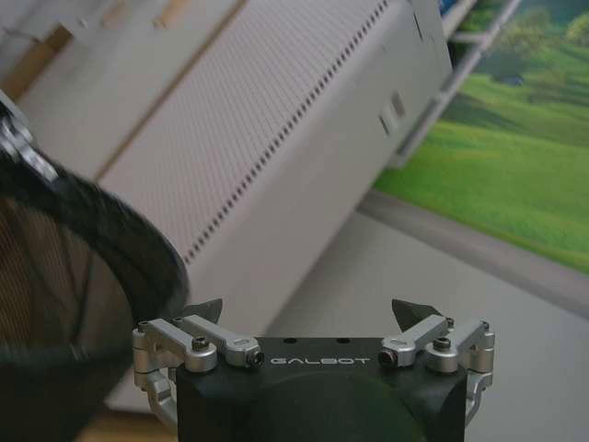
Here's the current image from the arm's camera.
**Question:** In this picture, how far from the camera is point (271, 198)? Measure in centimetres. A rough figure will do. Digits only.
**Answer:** 67

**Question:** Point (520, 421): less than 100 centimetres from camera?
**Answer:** yes

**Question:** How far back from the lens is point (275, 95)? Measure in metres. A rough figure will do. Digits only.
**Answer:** 0.72

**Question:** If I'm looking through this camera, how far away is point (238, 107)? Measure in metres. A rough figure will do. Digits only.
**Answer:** 0.78

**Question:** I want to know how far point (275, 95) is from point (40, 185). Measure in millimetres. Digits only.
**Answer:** 505

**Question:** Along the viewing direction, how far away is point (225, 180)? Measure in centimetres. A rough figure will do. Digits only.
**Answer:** 67

